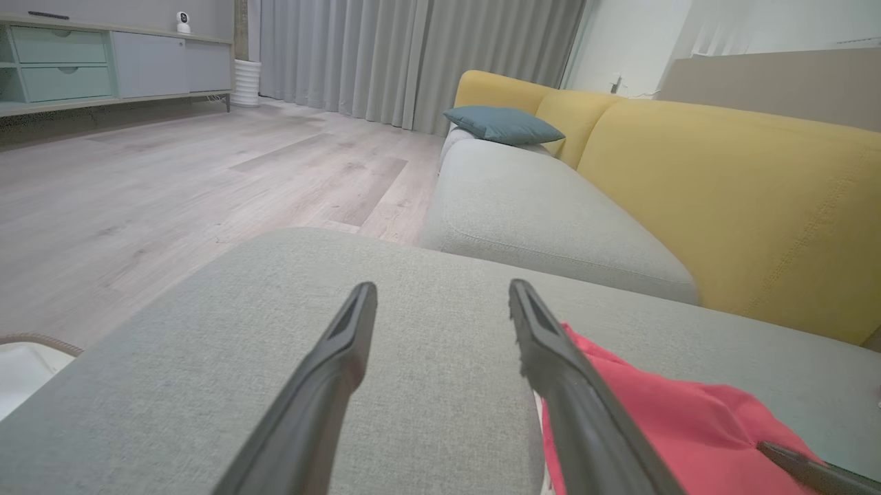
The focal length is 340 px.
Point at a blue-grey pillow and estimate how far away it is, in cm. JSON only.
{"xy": [506, 126], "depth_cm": 161.8}
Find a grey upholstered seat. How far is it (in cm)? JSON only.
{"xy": [262, 343], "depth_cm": 26.2}
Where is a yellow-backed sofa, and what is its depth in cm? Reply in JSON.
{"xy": [722, 199], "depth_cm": 70.5}
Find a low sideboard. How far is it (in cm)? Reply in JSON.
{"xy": [103, 69], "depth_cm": 154.6}
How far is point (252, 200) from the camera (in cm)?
131.6
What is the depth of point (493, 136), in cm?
157.4
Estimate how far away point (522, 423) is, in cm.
23.7
